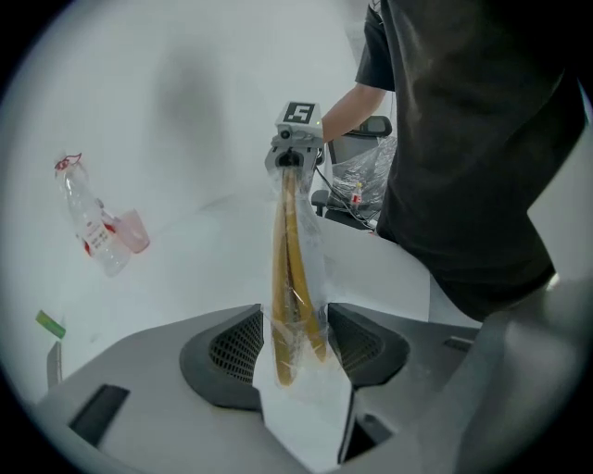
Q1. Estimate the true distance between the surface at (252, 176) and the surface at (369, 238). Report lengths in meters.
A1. Close to 0.487 m.

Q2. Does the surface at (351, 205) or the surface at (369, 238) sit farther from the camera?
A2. It would be the surface at (351, 205).

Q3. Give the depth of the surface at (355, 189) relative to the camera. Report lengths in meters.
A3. About 0.870 m.

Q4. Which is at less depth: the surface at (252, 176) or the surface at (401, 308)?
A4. Pretty sure it's the surface at (401, 308).

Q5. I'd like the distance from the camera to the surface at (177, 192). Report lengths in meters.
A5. Estimated at 0.329 m.

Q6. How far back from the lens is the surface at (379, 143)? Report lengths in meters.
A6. I'd say 0.775 m.

